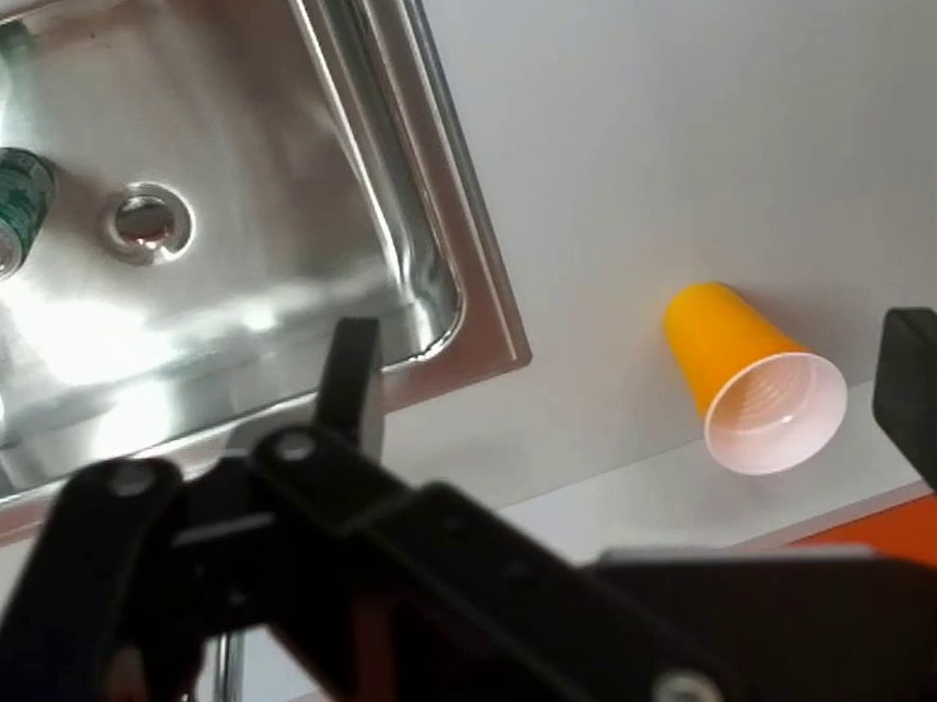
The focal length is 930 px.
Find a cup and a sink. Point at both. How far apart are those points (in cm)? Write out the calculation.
Cup: pixel (726, 345), depth ≈ 59.3 cm
Sink: pixel (422, 104), depth ≈ 56.7 cm
Difference in the image plane ≈ 24.4 cm
Depth difference = 59.3 - 56.7 = 2.6 cm
Distance = sqrt(difference in the image plane^2 + depth difference^2) = sqrt(24.4^2 + 2.6^2) = 24.5 cm
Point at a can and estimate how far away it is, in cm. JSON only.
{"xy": [6, 192], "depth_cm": 58.8}
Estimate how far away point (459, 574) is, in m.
0.086
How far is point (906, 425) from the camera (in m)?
0.151
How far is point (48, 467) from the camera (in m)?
0.690
